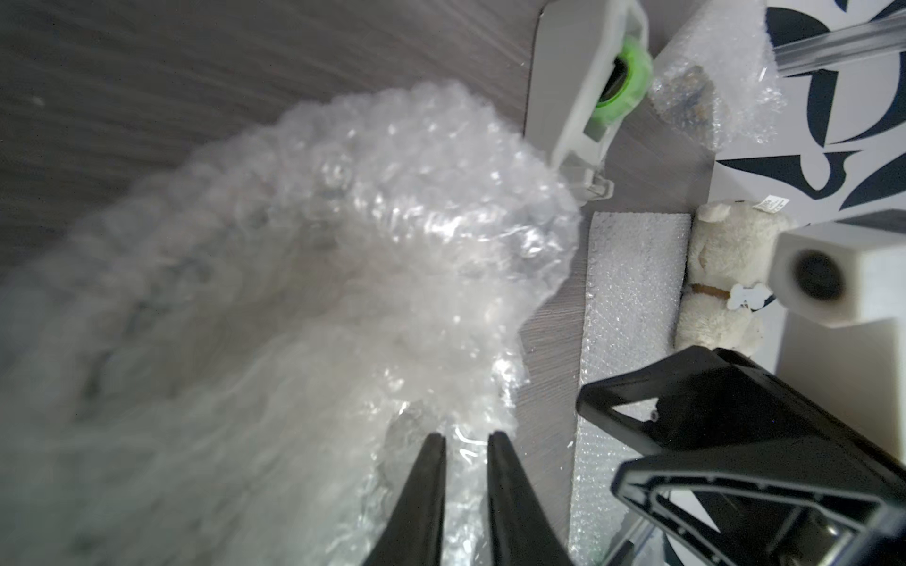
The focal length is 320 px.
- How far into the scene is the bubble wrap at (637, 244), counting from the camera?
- 35.3 cm.
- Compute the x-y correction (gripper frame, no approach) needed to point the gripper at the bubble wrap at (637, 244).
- 19.8 cm to the right, then 4.4 cm down.
